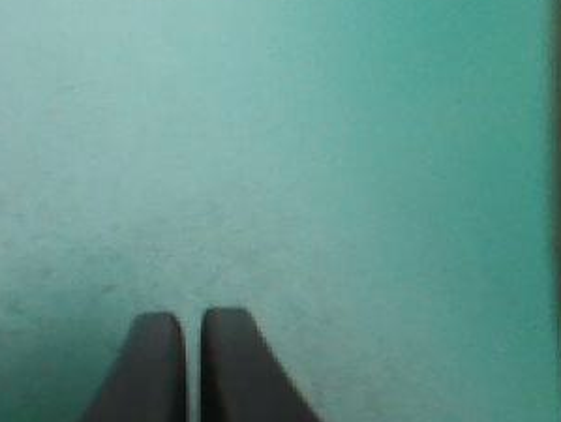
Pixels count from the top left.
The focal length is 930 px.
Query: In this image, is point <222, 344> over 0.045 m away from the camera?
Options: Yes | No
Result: Yes
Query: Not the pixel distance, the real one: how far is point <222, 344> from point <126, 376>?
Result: 0.013 m
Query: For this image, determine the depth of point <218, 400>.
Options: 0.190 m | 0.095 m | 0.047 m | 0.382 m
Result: 0.095 m
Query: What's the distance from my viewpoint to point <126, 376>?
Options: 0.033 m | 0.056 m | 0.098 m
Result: 0.098 m
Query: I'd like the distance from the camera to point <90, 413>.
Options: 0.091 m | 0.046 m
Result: 0.091 m
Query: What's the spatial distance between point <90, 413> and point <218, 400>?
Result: 0.013 m
